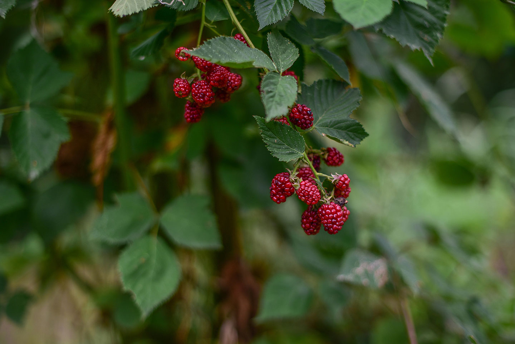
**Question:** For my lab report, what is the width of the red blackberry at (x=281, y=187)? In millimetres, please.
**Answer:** It measures about 14mm.

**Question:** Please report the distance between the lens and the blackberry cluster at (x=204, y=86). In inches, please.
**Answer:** 9.1in, roughly.

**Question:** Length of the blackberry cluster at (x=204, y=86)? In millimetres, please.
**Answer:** Around 59mm, longest side.

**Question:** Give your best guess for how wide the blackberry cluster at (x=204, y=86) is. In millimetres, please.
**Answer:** My estimate is 41mm.

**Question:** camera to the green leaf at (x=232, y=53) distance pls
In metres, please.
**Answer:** Somewhere near 0.204m.

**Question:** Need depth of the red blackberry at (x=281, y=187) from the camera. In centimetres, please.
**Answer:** 22.3cm, roughly.

